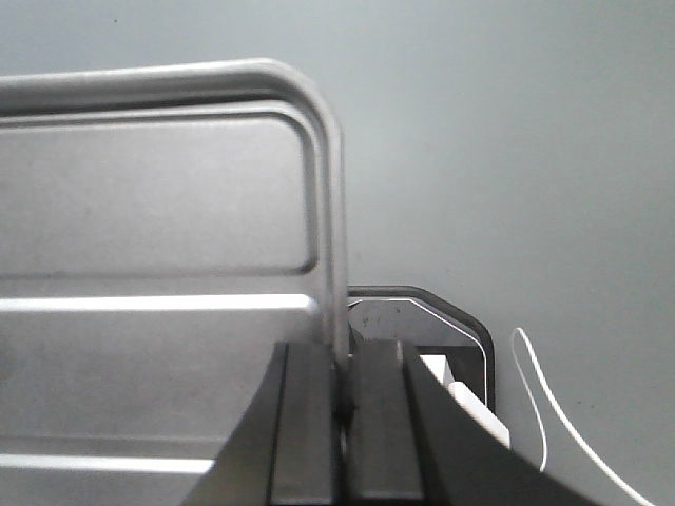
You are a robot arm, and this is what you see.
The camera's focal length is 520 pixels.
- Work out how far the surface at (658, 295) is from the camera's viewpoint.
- 104.4 cm
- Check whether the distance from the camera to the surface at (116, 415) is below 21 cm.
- yep
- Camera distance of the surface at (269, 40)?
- 121.4 cm
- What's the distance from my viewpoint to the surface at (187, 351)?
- 12.5 cm
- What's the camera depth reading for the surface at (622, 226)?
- 92.1 cm
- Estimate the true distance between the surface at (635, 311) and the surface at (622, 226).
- 16.8 cm
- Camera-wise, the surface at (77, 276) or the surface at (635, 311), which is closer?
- the surface at (77, 276)
